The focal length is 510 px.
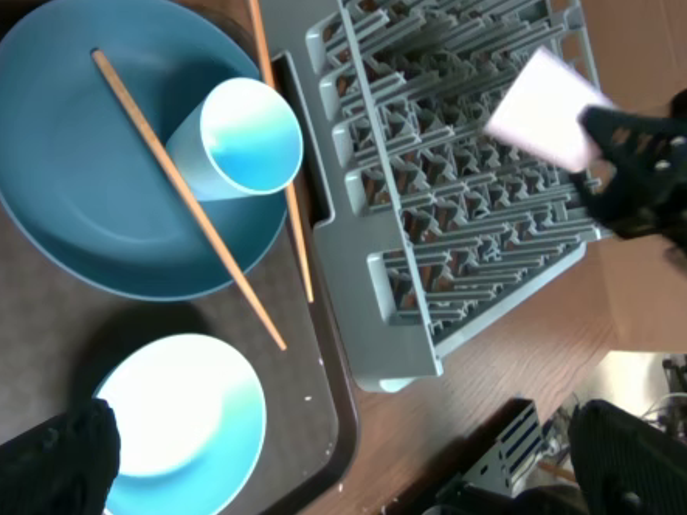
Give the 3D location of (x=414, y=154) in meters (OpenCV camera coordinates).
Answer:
(0.077, -0.111, 0.543)

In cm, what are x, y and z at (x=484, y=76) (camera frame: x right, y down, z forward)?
(18.0, -23.2, 64.1)

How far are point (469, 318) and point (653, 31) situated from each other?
551 mm

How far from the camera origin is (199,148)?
0.306 meters

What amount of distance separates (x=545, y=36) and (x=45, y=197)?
651 millimetres

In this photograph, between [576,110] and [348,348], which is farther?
[348,348]

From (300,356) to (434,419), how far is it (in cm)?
19.7

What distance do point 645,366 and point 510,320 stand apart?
2.891 m

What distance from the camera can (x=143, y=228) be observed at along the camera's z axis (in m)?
0.356

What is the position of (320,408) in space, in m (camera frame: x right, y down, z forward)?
(-0.021, 0.133, 0.447)

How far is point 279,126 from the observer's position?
0.350 m

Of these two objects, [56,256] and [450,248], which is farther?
[450,248]

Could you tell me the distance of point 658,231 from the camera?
384 mm

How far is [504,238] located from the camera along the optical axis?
2.114ft

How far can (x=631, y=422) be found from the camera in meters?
0.079

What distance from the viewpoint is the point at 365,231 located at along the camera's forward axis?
418 millimetres

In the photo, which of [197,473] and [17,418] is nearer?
[17,418]

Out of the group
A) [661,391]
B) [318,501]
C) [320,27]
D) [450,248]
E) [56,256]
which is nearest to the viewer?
[56,256]

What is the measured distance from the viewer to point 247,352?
15.91 inches

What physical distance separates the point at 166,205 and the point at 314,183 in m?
0.136

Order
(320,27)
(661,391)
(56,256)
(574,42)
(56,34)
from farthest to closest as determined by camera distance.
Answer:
(661,391) > (574,42) > (320,27) > (56,34) > (56,256)

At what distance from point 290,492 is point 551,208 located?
52.6cm

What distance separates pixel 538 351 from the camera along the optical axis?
708mm
